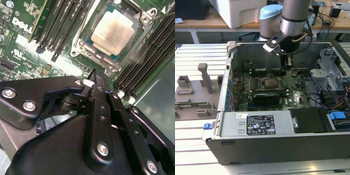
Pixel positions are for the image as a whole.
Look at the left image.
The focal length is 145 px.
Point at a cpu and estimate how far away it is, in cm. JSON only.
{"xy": [112, 33], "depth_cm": 17.8}
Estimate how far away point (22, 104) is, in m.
0.070
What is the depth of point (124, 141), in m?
0.085
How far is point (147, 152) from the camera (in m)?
0.076
